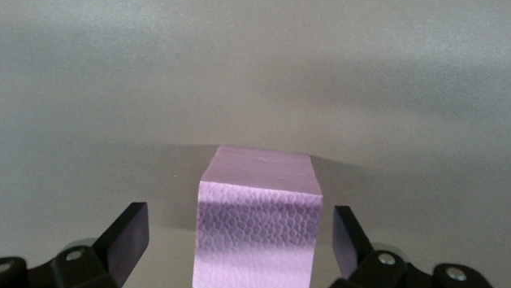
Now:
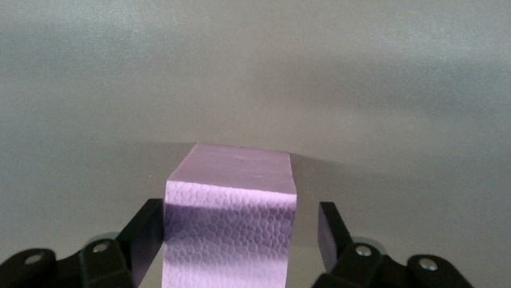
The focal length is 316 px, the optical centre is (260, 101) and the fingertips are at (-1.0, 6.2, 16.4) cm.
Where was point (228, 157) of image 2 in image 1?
[252, 159]
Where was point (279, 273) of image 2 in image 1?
[305, 270]
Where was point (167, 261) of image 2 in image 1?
[198, 257]
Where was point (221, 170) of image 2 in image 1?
[248, 171]
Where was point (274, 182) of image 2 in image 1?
[299, 183]
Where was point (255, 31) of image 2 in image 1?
[262, 32]
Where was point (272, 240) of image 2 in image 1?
[298, 238]
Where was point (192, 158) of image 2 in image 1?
[218, 159]
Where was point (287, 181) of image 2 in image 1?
[311, 182]
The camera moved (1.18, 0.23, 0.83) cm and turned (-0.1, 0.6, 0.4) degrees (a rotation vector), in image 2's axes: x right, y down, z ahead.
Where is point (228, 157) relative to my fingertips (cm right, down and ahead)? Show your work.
Match in image 1: (252, 159)
Lens distortion: small
Corrected for the turn = (252, 159) rotated by (0.1, -0.6, -0.4) degrees = (249, 159)
Disparity in x = 249 - 228 = 21 px
Pixels from centre = 249 - 260 = -11 px
Depth = (focal length × move right - pixels from centre × move ahead) / disparity = (316 × 1.18 - (-11) × 0.83) / 21 = (372.88 - (-9.13)) / 21 = 382.01 / 21 = 18.2 cm
Right of the camera = (x - centre x) × depth / focal length = (228 - 260) × 18.2 / 316 = -1.8 cm
Down from the camera = (y - centre y) × depth / focal length = (157 - 101) × 18.2 / 316 = 3.2 cm
Offset = (right, down, depth) - fingertips = (-1.8, 3.2, 18.2) - (-1.0, 6.2, 16.4) = (-0.8, -3.0, 1.8) cm
Between the fingers? no
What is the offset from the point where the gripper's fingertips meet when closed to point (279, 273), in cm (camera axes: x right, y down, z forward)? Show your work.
Match in image 1: (305, 270)
Lens distortion: small
Corrected for the turn = (305, 270) rotated by (0.1, -0.6, -0.4) degrees = (303, 269)
Disparity in x = 303 - 279 = 24 px
Pixels from centre = 303 - 260 = 43 px
Depth = (focal length × move right - pixels from centre × move ahead) / disparity = (316 × 1.18 - 43 × 0.83) / 24 = (372.88 - 35.69) / 24 = 337.19 / 24 = 14.0 cm
Right of the camera = (x - centre x) × depth / focal length = (279 - 260) × 14.0 / 316 = 0.8 cm
Down from the camera = (y - centre y) × depth / focal length = (273 - 101) × 14.0 / 316 = 7.6 cm
Offset = (right, down, depth) - fingertips = (0.8, 7.6, 14.0) - (-1.0, 6.2, 16.4) = (1.8, 1.4, -2.4) cm
Between the fingers? maybe
